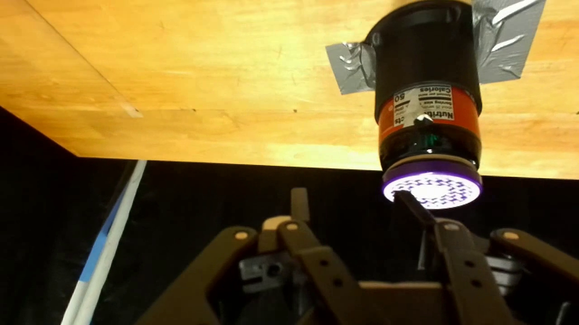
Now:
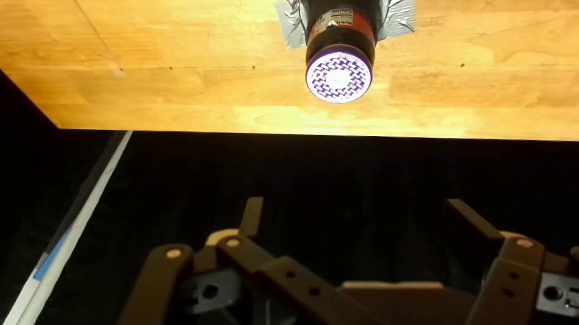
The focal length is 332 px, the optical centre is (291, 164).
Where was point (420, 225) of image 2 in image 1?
hidden
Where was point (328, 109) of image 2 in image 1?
hidden
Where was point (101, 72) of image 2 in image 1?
[114, 112]
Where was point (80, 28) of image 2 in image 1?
[83, 73]
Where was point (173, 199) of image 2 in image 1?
[205, 215]
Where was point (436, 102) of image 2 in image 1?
[529, 146]
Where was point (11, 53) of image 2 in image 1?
[11, 95]
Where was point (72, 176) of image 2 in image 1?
[98, 195]
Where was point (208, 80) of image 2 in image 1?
[239, 121]
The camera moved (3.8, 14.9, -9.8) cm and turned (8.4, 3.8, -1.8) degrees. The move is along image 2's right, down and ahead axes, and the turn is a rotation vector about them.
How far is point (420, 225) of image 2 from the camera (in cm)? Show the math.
Match in image 1: hidden, so can't triangulate
Depth by eye ≈ 76.7 cm
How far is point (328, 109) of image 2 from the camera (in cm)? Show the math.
Match in image 1: hidden, so can't triangulate
Depth by eye ≈ 58.2 cm
